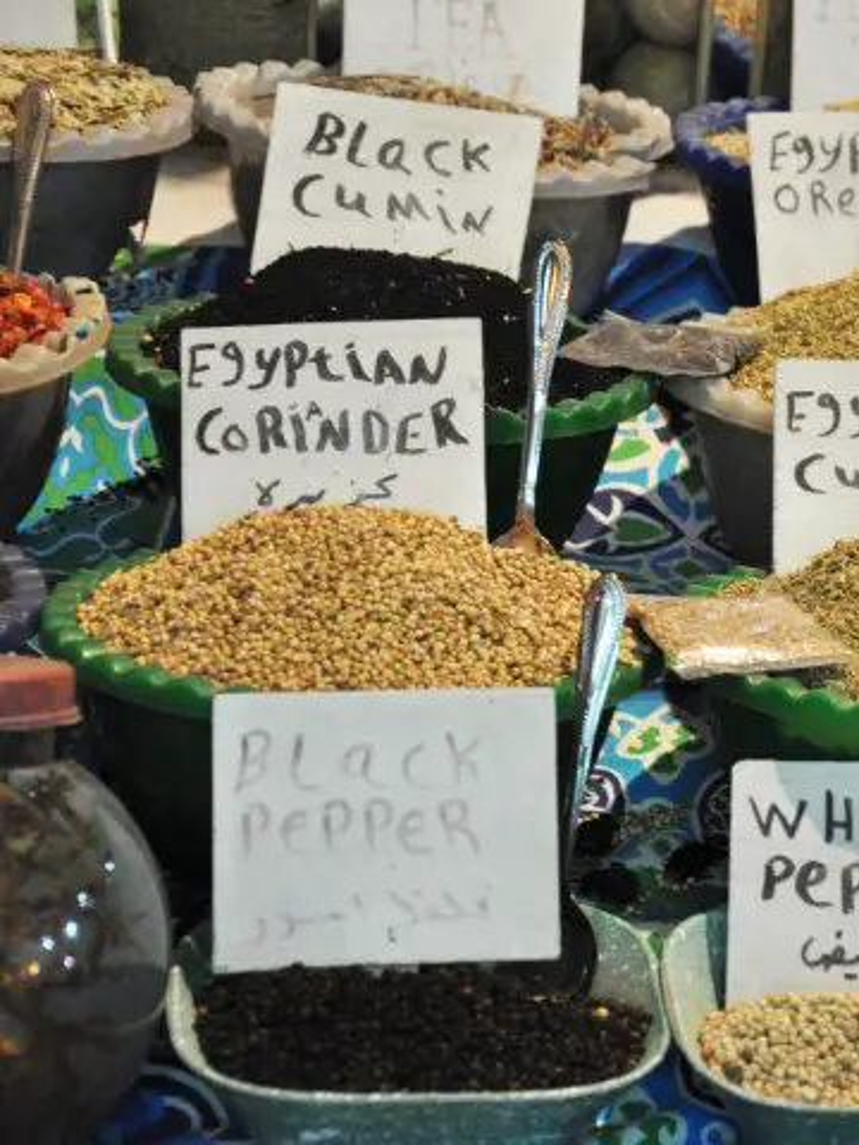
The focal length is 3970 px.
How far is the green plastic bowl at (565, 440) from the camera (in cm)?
164.7
